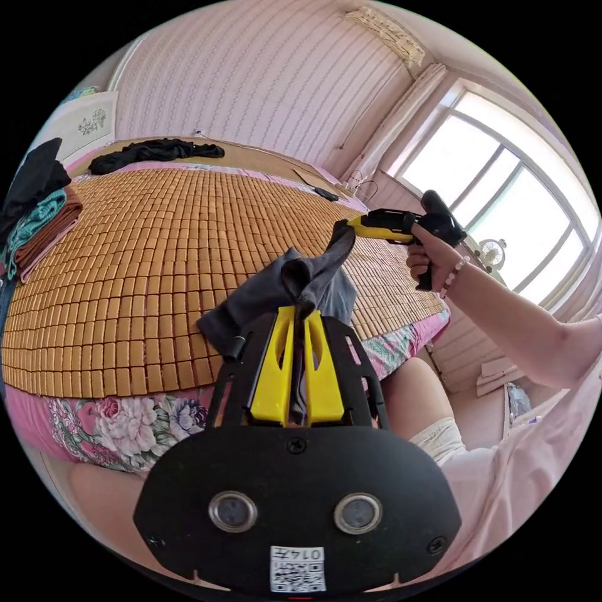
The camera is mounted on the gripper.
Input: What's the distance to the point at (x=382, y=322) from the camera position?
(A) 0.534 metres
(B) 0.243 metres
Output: (A)
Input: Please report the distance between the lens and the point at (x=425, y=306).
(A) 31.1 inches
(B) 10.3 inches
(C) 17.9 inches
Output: (A)
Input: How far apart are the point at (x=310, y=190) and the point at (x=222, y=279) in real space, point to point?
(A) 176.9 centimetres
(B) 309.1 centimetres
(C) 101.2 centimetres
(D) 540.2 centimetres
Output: (C)
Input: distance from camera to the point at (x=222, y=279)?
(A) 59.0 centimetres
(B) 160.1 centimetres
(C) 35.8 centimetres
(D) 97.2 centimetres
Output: (C)
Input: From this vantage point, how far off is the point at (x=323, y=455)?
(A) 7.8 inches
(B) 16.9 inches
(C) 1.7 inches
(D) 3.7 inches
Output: (C)
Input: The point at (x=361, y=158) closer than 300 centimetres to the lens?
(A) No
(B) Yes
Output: (B)
